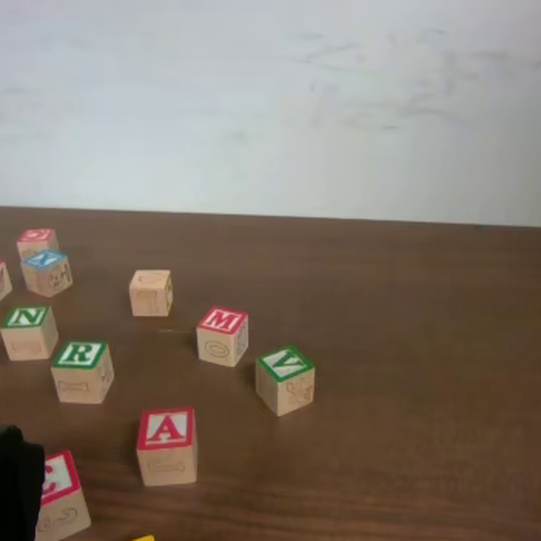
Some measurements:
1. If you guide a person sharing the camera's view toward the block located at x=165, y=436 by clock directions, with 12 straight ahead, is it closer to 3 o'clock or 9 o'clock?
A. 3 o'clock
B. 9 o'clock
B.
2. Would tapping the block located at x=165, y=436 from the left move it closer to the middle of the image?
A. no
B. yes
B.
